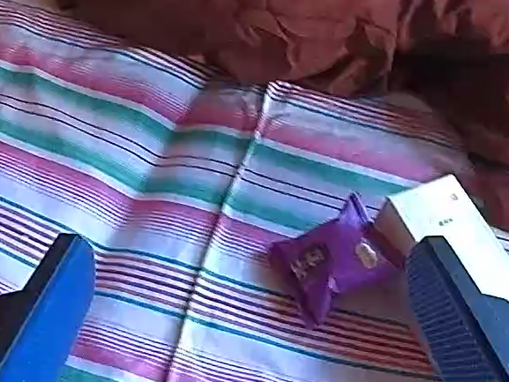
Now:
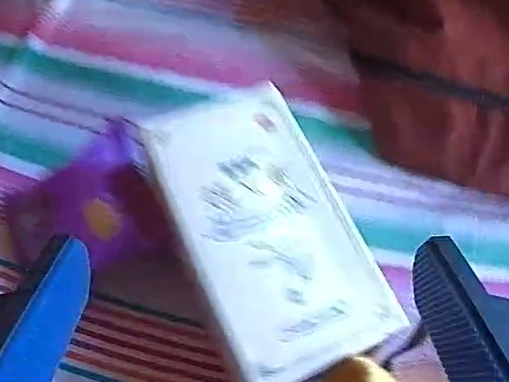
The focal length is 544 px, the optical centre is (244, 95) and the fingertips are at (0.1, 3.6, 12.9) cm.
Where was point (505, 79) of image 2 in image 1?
out of view
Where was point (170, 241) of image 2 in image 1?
[397, 273]
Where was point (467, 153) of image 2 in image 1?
out of view
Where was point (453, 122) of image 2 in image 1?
out of view
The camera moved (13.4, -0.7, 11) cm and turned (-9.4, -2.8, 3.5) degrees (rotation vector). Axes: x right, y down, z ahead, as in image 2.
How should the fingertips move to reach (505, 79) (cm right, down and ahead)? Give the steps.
In image 1: out of view, so can't triangulate
Estimated depth ≈ 22.6 cm
Right of the camera ≈ 11.8 cm
Down from the camera ≈ -0.7 cm
Offset = (right, down, depth) - fingertips = (11.8, -0.7, 22.6) - (0.1, 3.6, 12.9) = (11.7, -4.3, 9.7) cm
Between the fingers? no
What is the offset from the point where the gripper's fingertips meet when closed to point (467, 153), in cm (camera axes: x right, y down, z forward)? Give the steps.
In image 1: out of view, so can't triangulate
Estimated depth ≈ 23.2 cm
Right of the camera ≈ 10.2 cm
Down from the camera ≈ 2.7 cm
Offset = (right, down, depth) - fingertips = (10.2, 2.7, 23.2) - (0.1, 3.6, 12.9) = (10.1, -0.9, 10.3) cm
Between the fingers? no
